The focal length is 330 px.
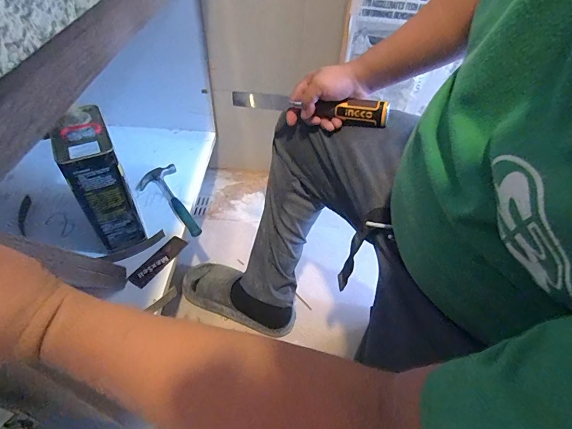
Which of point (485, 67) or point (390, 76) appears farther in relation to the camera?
point (390, 76)

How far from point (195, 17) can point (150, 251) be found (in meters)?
0.572

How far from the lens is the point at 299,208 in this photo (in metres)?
0.653

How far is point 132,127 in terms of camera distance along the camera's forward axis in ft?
3.167

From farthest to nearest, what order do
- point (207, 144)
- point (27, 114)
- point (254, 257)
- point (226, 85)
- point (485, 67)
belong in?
point (207, 144), point (226, 85), point (254, 257), point (27, 114), point (485, 67)

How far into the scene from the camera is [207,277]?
806 millimetres

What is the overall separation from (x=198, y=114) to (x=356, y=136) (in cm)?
60.5

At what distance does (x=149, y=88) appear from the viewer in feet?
2.966

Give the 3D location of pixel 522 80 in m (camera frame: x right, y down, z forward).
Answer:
(0.153, -0.087, 0.216)

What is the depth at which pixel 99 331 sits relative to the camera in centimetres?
21.5

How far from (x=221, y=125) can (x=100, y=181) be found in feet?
1.633

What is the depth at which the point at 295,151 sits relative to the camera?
624mm

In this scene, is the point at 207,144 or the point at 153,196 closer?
the point at 153,196

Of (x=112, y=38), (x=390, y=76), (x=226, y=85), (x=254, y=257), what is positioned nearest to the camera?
(x=112, y=38)

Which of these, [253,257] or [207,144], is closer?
[253,257]

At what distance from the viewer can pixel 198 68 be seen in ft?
2.964

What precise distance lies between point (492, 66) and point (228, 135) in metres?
0.892

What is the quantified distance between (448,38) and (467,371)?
0.438 meters

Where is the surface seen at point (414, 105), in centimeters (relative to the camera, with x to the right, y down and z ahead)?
(31.6, -26.7, 82.1)

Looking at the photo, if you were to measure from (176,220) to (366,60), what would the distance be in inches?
20.93

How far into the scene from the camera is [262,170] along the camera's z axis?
114.8cm

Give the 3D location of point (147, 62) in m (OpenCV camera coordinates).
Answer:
(-0.353, -0.387, 0.848)

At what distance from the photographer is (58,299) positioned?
0.723 feet
